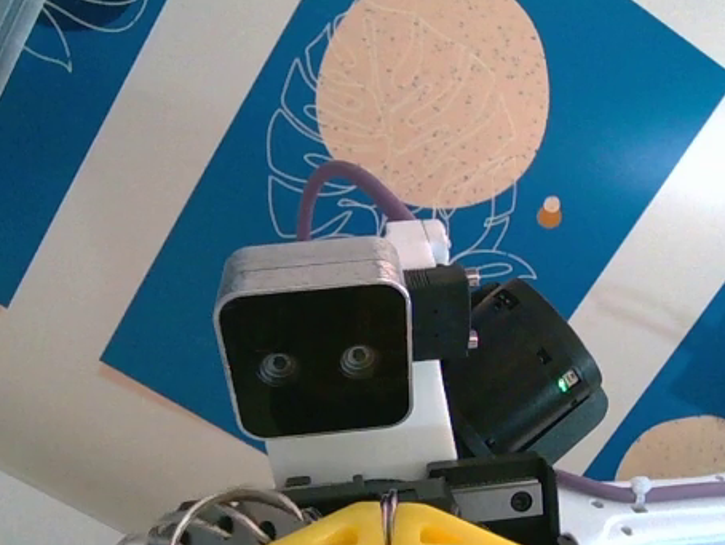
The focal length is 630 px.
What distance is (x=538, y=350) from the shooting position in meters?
0.232

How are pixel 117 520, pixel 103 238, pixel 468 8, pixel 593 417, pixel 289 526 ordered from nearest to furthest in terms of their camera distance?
pixel 289 526 → pixel 593 417 → pixel 468 8 → pixel 103 238 → pixel 117 520

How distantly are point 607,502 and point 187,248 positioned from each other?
50.2 cm

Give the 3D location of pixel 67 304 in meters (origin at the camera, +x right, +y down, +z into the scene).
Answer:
(-0.320, 0.035, 0.689)

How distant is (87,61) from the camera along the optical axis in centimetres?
64.5

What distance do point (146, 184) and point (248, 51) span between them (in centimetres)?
17.2

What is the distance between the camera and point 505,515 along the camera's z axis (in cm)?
16.9

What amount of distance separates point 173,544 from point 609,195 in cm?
62.5

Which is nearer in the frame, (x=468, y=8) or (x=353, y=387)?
(x=353, y=387)

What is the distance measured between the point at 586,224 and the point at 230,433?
1.505ft

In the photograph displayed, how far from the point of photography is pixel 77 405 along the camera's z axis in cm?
70.8

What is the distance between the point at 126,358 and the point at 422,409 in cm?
59.0

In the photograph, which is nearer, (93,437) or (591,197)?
(591,197)

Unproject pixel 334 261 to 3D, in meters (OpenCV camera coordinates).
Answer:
(-0.006, -0.002, 0.143)

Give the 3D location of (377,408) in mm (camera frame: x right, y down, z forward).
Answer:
(4, 34, 156)

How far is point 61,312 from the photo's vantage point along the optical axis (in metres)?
0.690

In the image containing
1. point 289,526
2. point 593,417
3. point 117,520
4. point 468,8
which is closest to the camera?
point 289,526

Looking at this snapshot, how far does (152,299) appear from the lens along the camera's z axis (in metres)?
0.687

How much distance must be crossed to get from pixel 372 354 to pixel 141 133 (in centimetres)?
58.2

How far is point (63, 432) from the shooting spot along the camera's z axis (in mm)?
713

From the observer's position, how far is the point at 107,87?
0.649 metres

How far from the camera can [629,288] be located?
68.2 cm
